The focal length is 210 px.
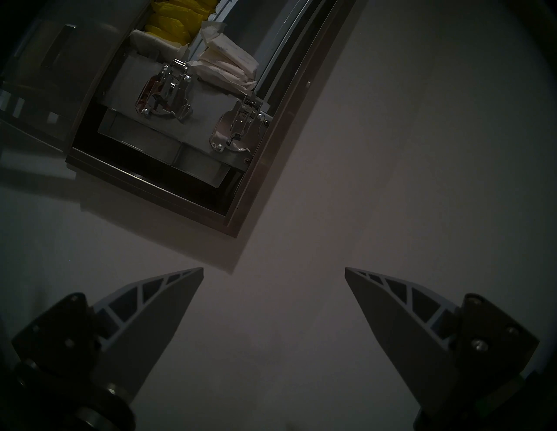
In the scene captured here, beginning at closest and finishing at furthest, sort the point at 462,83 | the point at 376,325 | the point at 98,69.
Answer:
the point at 376,325 → the point at 98,69 → the point at 462,83

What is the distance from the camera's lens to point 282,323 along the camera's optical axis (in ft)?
1.509

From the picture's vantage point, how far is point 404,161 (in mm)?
438

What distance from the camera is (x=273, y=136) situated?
13.10 inches

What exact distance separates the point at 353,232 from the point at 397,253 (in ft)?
0.406

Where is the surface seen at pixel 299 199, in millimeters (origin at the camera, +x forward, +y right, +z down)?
(416, 48, -27)

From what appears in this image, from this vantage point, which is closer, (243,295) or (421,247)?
(243,295)

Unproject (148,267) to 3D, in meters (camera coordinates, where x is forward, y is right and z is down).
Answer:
(0.380, -0.239, 0.103)

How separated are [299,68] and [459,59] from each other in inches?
18.56

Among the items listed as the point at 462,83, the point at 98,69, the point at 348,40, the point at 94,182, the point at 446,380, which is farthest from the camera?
the point at 462,83

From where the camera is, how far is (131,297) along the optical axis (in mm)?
70

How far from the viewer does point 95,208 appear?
0.340 m

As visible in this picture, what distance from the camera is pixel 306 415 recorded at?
526mm

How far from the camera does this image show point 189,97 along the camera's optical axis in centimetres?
30.6

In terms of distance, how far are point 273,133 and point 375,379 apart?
0.722 m

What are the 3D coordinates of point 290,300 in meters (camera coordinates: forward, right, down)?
(0.453, 0.034, 0.190)

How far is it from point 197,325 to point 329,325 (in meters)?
0.297

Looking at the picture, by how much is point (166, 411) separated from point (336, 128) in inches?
31.60

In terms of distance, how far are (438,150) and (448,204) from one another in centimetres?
13.9

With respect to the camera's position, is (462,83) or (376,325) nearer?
(376,325)

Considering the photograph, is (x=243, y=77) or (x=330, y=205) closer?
(x=243, y=77)

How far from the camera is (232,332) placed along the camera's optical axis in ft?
1.444

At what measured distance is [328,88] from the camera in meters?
0.386
